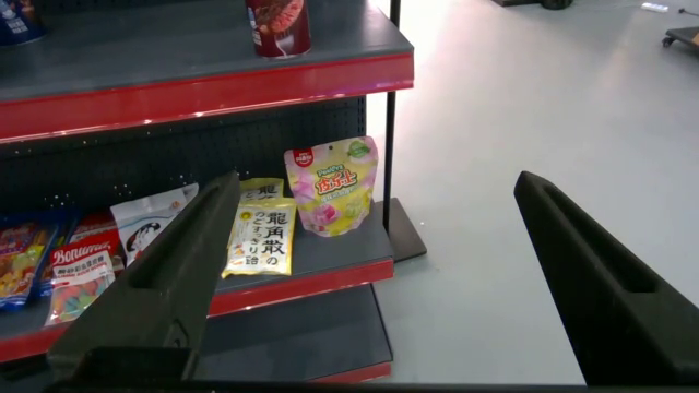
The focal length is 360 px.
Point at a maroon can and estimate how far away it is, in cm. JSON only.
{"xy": [277, 16], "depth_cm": 36.5}
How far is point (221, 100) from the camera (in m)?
0.385
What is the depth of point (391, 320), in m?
1.155
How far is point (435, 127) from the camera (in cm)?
185.1
